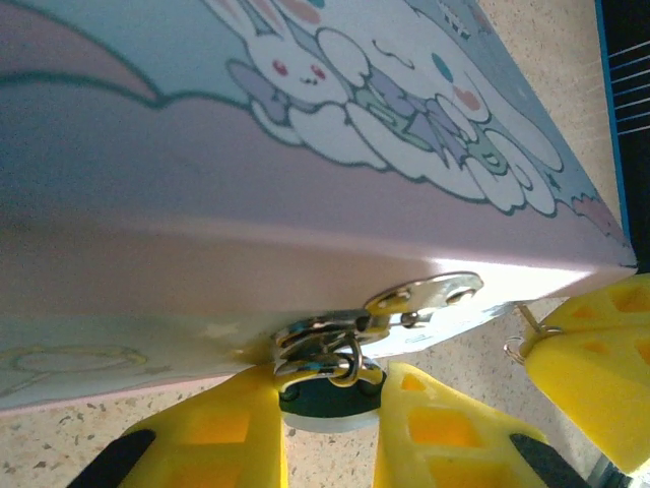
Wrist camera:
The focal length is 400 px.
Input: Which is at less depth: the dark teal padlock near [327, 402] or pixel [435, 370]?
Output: The dark teal padlock near [327, 402]
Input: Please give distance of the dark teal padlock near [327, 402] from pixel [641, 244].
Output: 65 centimetres
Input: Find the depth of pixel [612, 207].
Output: 50 centimetres
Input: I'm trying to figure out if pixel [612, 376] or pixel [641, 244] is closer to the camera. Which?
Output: Pixel [612, 376]
